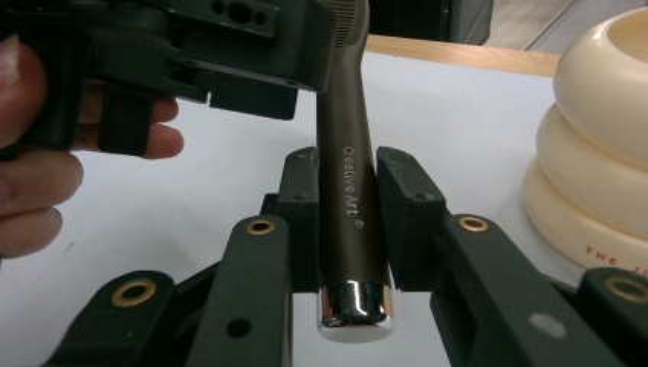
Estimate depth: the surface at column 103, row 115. 141 mm
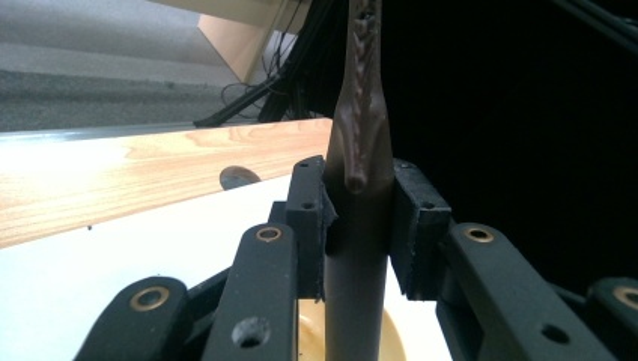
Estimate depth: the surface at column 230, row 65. 1967 mm
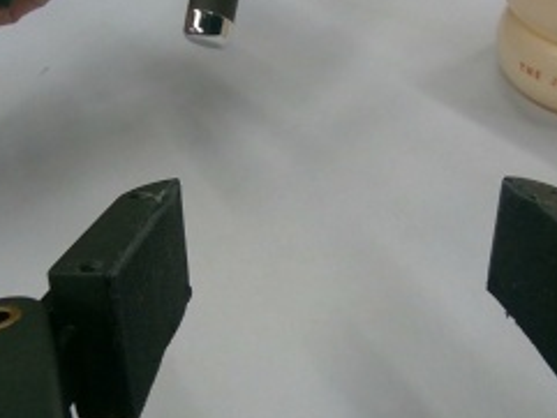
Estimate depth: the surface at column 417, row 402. 152 mm
